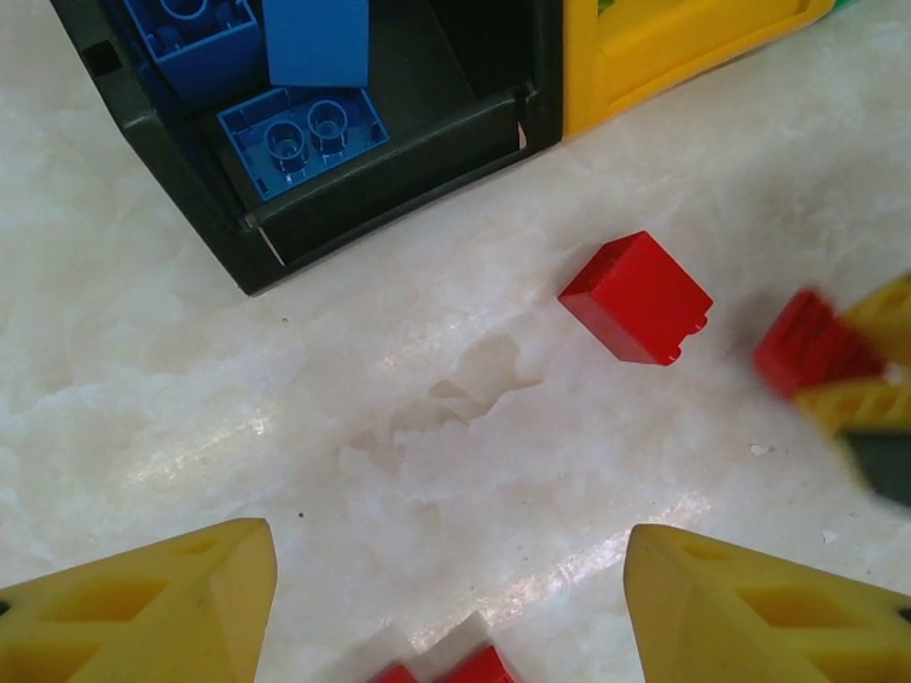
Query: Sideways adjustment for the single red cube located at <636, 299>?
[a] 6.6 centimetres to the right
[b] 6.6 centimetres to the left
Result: a
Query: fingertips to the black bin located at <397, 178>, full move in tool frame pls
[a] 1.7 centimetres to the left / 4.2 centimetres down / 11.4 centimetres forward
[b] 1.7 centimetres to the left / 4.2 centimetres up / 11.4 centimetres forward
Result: b
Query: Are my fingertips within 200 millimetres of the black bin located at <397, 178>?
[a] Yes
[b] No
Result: a
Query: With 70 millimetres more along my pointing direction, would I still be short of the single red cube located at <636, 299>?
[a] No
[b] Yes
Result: b
